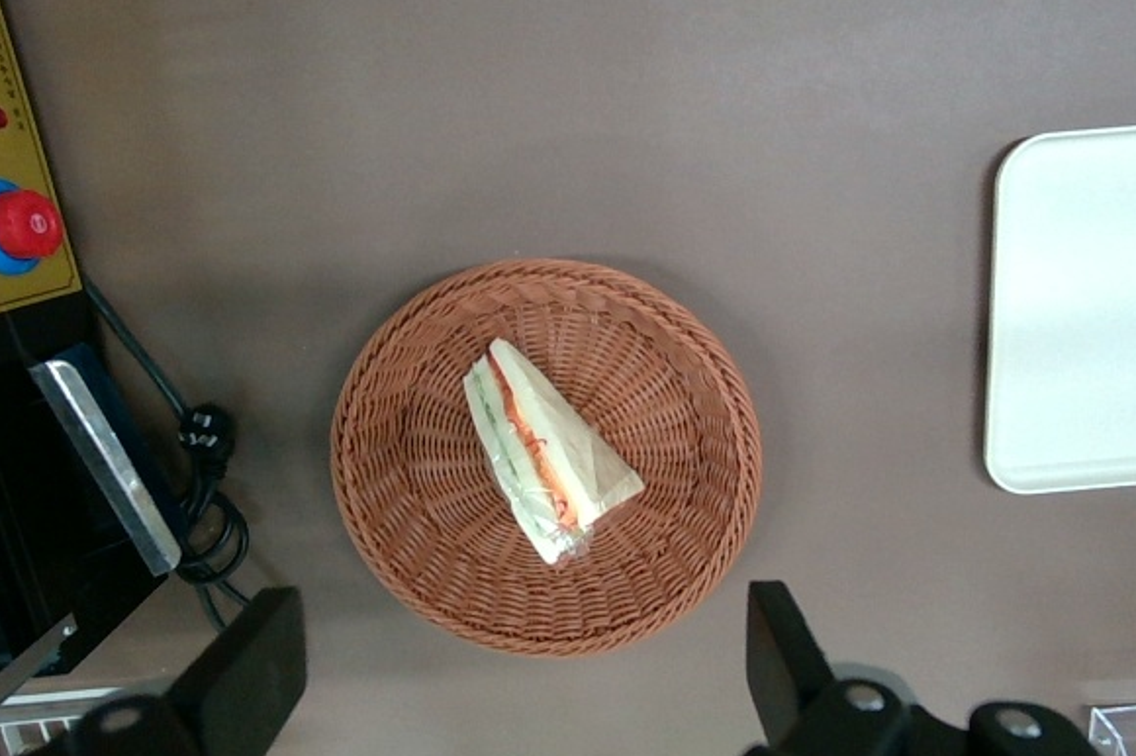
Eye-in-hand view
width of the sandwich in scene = 2.8 inches
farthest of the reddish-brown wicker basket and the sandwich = the reddish-brown wicker basket
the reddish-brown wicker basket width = 11.4 inches
